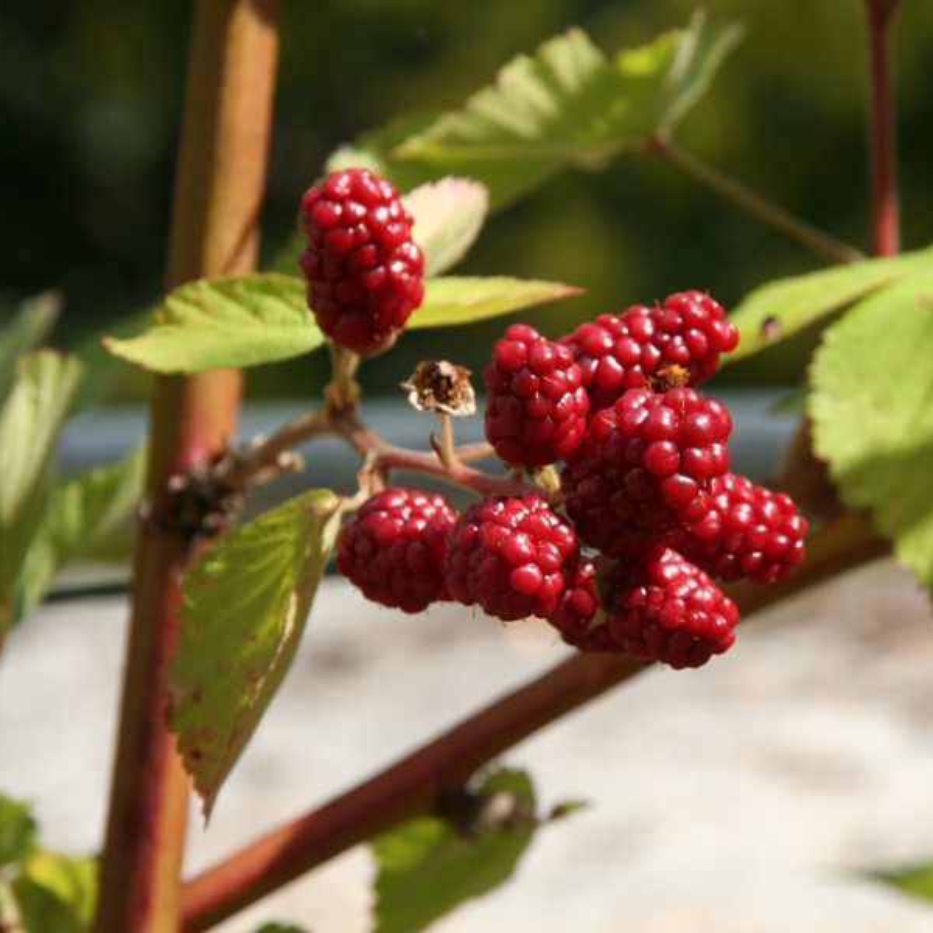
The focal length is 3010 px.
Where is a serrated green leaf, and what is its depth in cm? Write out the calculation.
Position in the image: (554, 111)
Opposite edges: (345, 164), (734, 42)
Span in the image = sqrt((734 - 345)**2 + (164 - 42)**2) = 408 px
Physical span ~ 6.0 cm
Depth = focal length * physical span / span in the image = 3010 * 6.0 / 408 = 44.3 cm
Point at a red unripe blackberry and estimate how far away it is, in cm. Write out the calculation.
Position in the image: (359, 258)
Opposite edges: (349, 168), (370, 350)
Span in the image = sqrt((370 - 349)**2 + (350 - 168)**2) = 183 px
Physical span ~ 2.0 cm
Depth = focal length * physical span / span in the image = 3010 * 2.0 / 183 = 32.9 cm
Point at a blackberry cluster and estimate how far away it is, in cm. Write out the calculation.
Position in the image: (615, 492)
Opposite edges: (568, 641), (675, 296)
Span in the image = sqrt((675 - 568)**2 + (641 - 296)**2) = 361 px
Physical span ~ 3.6 cm
Depth = focal length * physical span / span in the image = 3010 * 3.6 / 361 = 30.0 cm
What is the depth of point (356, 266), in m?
0.320
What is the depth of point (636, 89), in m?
0.447
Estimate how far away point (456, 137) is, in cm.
43.5
